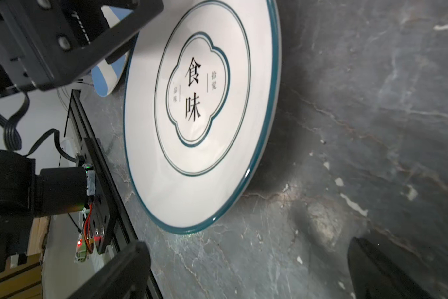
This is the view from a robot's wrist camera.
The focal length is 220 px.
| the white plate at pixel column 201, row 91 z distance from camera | 17.2 centimeters |
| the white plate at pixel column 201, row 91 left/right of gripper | left |
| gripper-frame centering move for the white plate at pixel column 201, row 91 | left: 3.4 centimeters and up: 3.2 centimeters |
